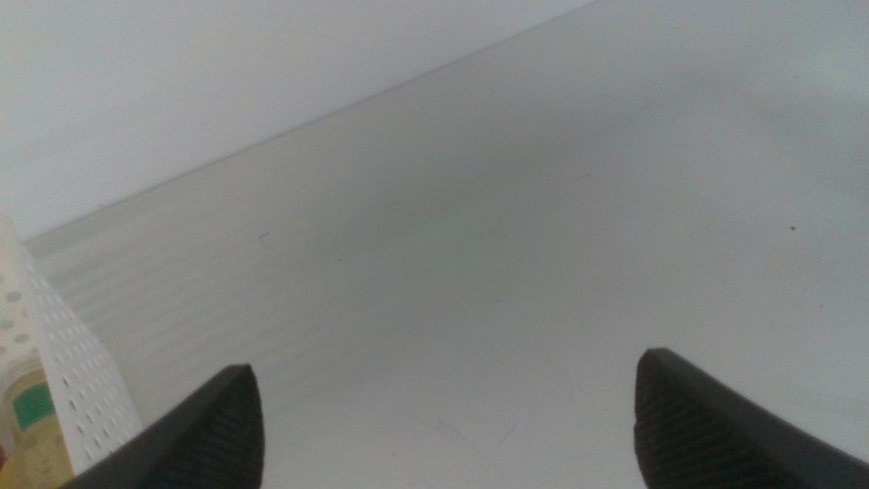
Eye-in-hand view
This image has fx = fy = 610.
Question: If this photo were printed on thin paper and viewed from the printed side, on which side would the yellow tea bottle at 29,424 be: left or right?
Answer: left

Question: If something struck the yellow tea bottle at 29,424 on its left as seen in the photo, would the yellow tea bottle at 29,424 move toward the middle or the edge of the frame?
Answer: the middle

